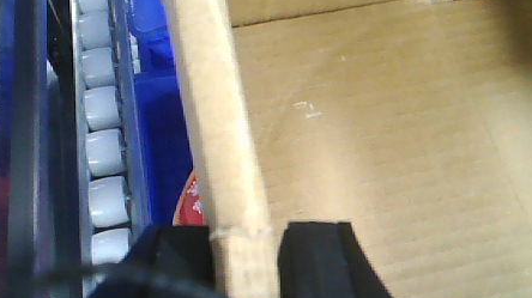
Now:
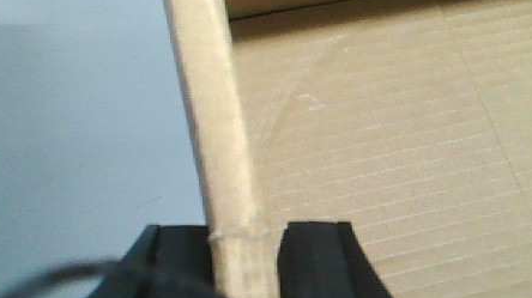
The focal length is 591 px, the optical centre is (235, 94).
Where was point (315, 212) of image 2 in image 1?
[309, 204]
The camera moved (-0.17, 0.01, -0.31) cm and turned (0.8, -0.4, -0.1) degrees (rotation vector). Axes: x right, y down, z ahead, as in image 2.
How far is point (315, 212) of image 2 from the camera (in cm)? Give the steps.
Match in image 1: (309, 204)
Lens distortion: small
Without the rotation = (309, 204) rotated by (-0.8, 0.4, 0.1) degrees = (313, 213)
Parallax in x = 313 - 315 = -2 px, too small to triangulate
Estimated depth ≈ 29.7 cm
